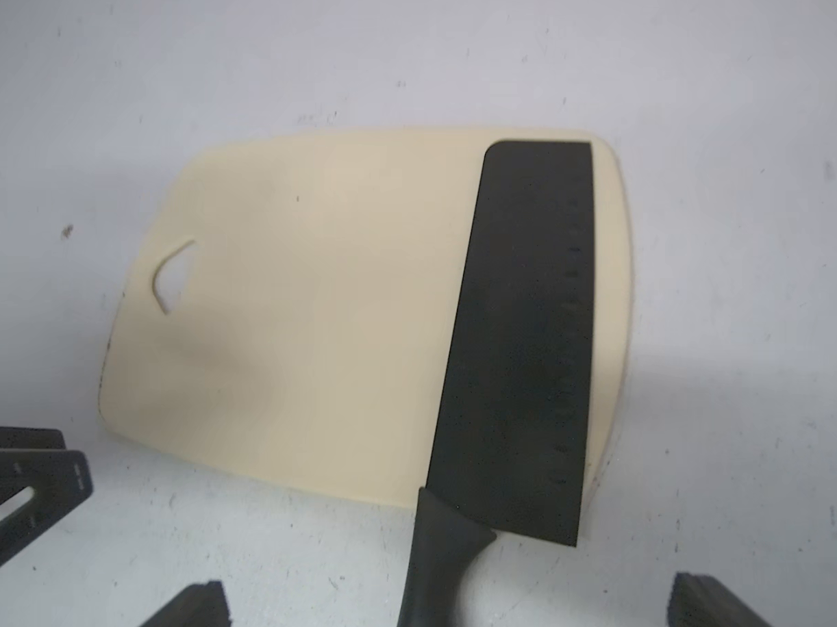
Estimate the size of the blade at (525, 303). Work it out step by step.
Real size ≈ 18.0 cm
Edge pixels: (499, 528), (545, 141)
Size in the image = √((545 - 499)² + (528 - 141)²) = 390 px
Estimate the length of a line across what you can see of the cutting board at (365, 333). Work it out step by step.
Real size ≈ 19.9 cm
Edge pixels: (360, 499), (372, 131)
Size in the image = √((372 - 360)² + (499 - 131)²) = 368 px
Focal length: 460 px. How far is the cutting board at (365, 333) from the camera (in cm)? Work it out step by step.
Depth = focal length × real size / size in the image = 460 × 19.9 / 368 = 24.9 cm
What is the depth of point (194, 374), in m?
0.254
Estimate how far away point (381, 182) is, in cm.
26.8
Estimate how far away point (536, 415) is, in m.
0.196
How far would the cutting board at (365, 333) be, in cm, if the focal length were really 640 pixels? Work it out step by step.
Depth = focal length × real size / size in the image = 640 × 19.9 / 368 = 34.6 cm
